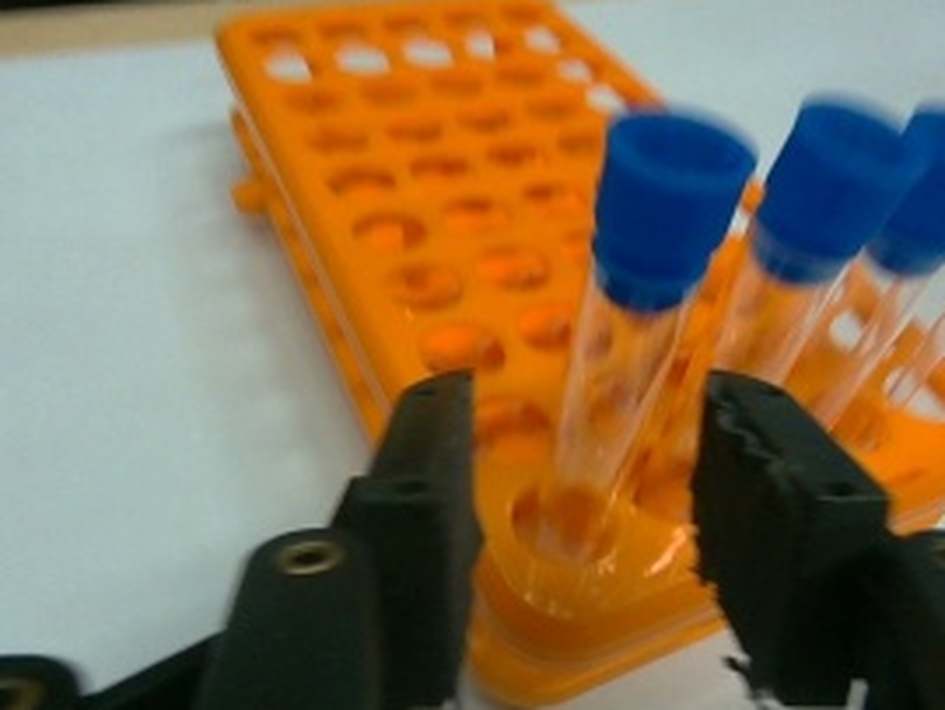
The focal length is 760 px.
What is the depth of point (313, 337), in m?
0.23
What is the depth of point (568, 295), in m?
0.18
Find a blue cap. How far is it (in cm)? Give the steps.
Pixel: (680, 162)
Edge pixels: (595, 200), (726, 224)
Span in pixels = sqrt((726 - 595)**2 + (224 - 200)**2) = 133 px
Physical span ~ 1.4 cm
Distance from the camera = focal length * physical span / span in pixels = 760 * 1.4 / 133 = 8.0 cm
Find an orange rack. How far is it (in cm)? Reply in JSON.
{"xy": [428, 106], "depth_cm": 22.9}
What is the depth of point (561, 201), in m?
0.21
